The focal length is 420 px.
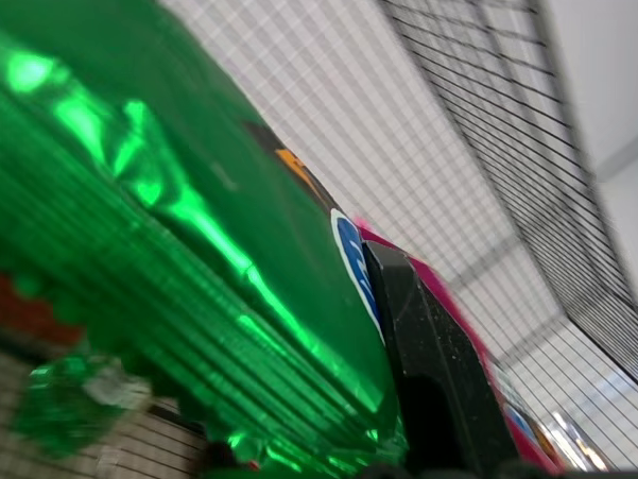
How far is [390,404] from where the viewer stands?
2.57 inches

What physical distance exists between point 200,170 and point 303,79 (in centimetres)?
60.2

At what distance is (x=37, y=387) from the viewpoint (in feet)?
0.870

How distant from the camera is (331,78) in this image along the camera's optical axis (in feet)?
2.063

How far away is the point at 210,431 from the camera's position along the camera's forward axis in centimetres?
6.6

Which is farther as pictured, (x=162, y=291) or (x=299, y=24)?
(x=299, y=24)

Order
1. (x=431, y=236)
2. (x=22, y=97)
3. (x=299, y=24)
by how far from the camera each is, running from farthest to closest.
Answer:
(x=431, y=236) → (x=299, y=24) → (x=22, y=97)

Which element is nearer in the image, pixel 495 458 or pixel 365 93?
pixel 495 458

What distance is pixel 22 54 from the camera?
5.2 centimetres

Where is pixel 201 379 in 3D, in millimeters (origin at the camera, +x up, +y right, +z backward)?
(-21, -18, -64)

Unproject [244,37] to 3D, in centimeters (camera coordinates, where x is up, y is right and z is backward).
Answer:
(27.9, -10.2, -57.3)

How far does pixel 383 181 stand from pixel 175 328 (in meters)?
0.698

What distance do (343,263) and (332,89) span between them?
609 millimetres

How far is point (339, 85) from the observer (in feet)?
2.088

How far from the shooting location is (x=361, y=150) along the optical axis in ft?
2.280

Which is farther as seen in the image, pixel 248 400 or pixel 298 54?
pixel 298 54

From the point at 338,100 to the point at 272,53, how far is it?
0.120m

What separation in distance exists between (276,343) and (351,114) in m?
0.638

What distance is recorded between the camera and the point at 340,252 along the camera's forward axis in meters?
0.077

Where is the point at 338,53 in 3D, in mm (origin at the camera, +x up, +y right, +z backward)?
(277, 29, -618)

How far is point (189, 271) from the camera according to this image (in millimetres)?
60

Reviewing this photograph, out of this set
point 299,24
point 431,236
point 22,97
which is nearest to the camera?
point 22,97

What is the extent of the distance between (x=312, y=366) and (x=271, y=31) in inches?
23.85
